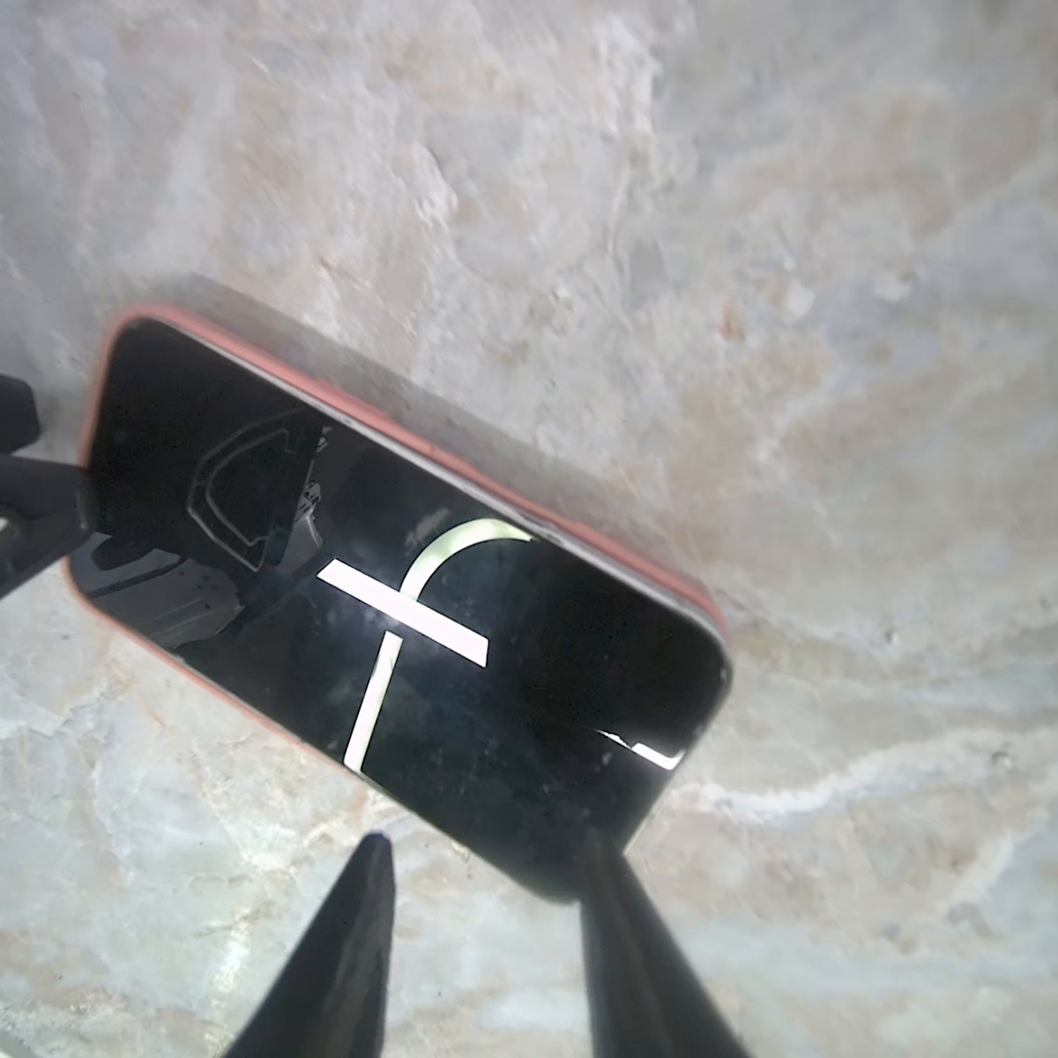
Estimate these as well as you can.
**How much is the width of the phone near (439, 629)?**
about 7.6 centimetres

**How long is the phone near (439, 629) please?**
about 14.9 centimetres

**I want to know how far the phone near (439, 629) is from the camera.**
about 13.2 centimetres

